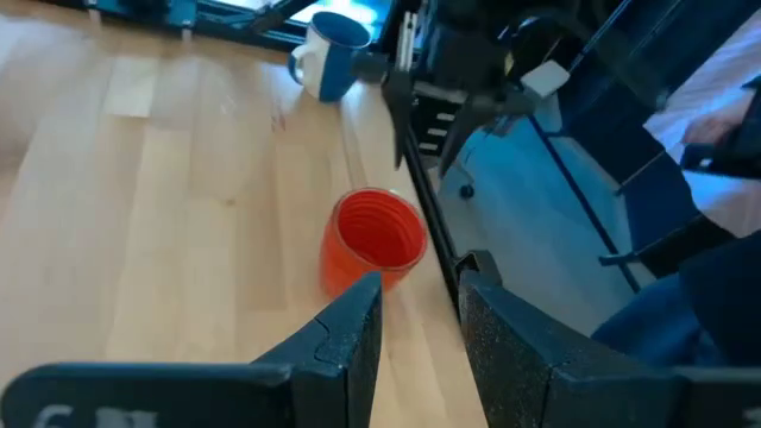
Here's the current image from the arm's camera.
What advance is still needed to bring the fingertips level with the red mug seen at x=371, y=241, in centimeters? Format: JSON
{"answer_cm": 25.9}
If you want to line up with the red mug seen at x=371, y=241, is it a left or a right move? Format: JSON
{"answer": "left"}
